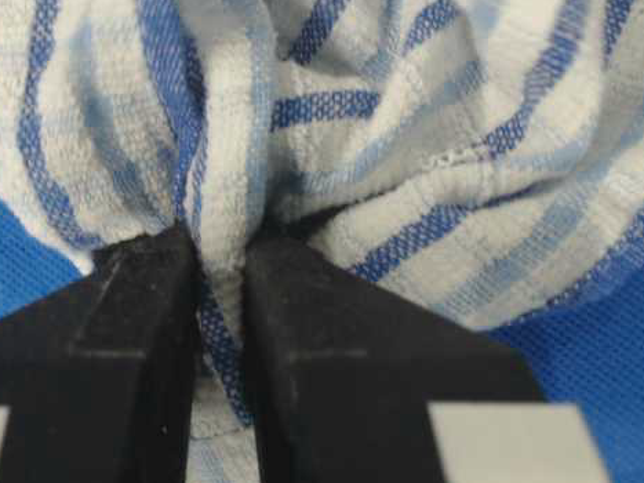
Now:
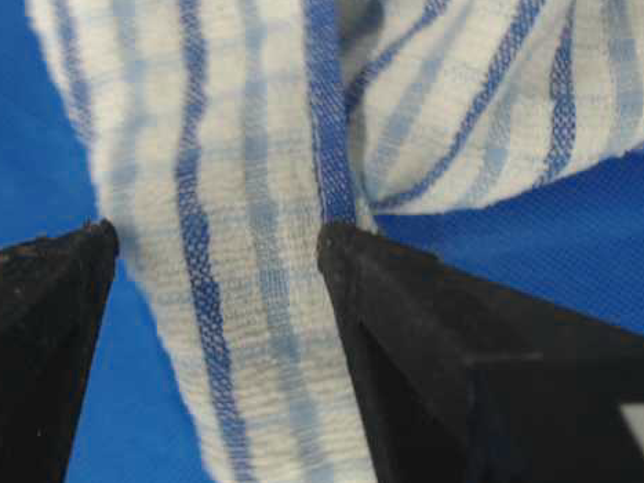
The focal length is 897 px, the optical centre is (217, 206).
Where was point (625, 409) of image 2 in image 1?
on the gripper
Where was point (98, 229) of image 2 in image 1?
on the gripper
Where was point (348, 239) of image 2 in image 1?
on the gripper
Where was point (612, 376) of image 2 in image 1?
on the gripper
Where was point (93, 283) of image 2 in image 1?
on the gripper
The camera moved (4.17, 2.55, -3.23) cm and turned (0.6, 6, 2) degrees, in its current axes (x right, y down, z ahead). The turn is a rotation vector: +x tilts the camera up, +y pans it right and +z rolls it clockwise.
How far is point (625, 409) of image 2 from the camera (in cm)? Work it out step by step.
Match in image 1: it moves with the camera, so can't triangulate
Depth ≈ 7.8 cm
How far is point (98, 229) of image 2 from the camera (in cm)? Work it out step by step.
Match in image 1: it moves with the camera, so can't triangulate
Depth ≈ 14.8 cm
